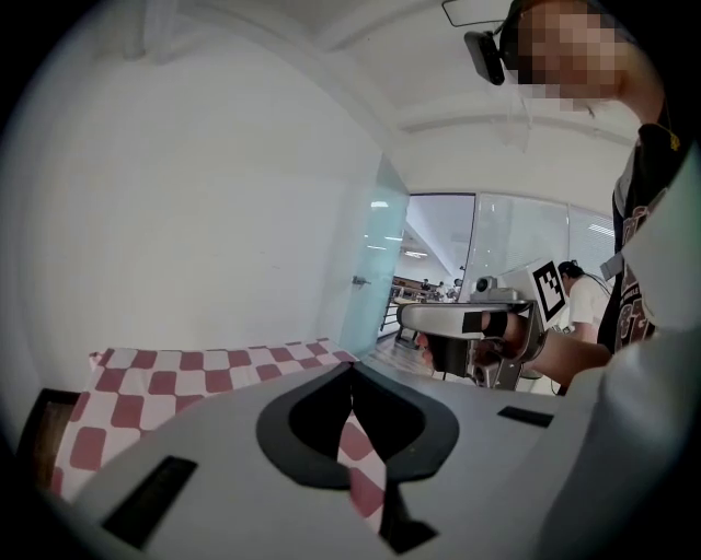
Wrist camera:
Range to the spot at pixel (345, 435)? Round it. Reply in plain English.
0.3m, roughly.
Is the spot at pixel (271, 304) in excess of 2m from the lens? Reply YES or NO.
NO
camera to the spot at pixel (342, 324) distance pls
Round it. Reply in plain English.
The camera is 1.6m from the spot at pixel (342, 324).
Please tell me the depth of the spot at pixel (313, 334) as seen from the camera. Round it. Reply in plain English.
Around 1.4m.
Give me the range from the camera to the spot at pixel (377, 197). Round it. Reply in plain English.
I'd estimate 1.6m.
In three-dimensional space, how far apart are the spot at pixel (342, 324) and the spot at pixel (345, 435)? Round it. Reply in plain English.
I get 1.3m.
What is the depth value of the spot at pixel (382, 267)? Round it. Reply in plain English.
Its depth is about 2.0m.
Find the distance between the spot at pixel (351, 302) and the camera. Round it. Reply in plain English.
1.6m, roughly.
